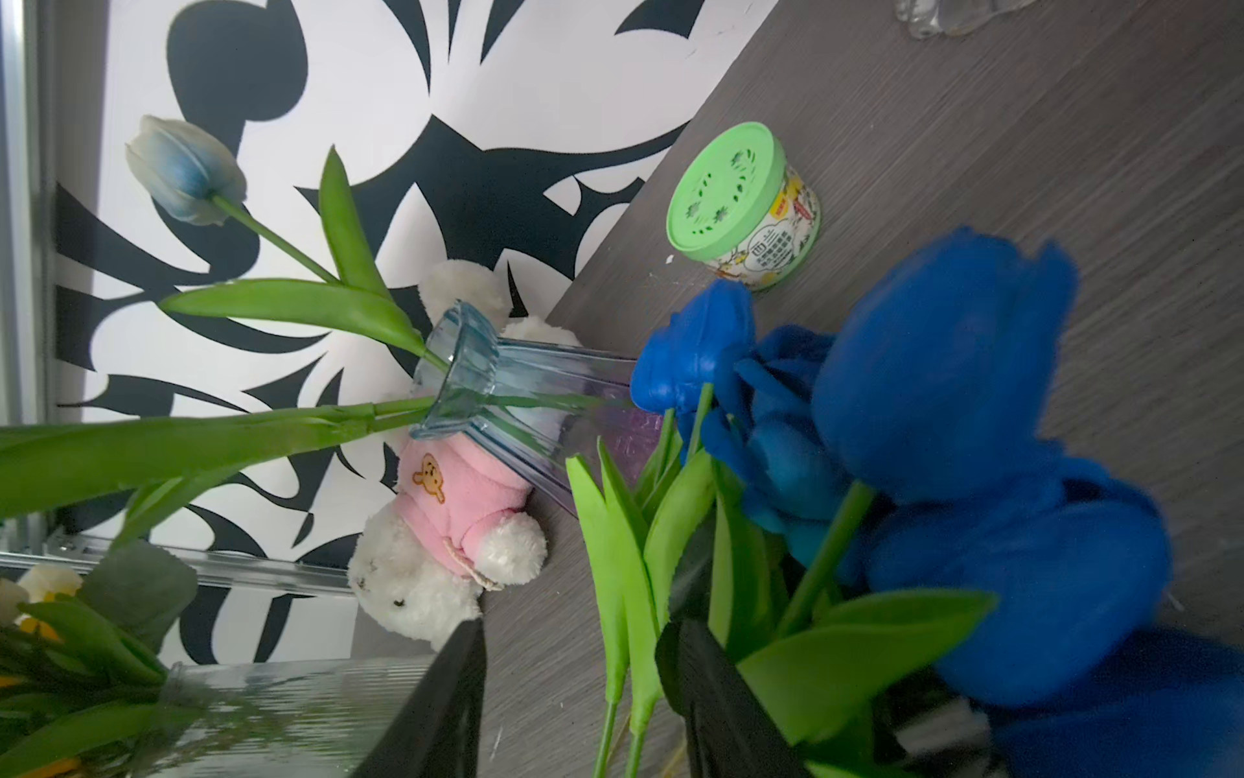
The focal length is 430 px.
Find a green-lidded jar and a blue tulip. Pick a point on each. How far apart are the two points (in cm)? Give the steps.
Green-lidded jar: pixel (745, 212), depth ≈ 20.6 cm
Blue tulip: pixel (183, 166), depth ≈ 18.6 cm
Offset in the image plane ≈ 24.7 cm
Depth offset = 20.6 − 18.6 = 2.0 cm
Total distance = √(offset in the image plane² + depth offset²) = √(24.7² + 2.0²) = 24.8 cm
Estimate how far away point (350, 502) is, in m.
0.64
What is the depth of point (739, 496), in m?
0.12
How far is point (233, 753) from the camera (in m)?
0.27
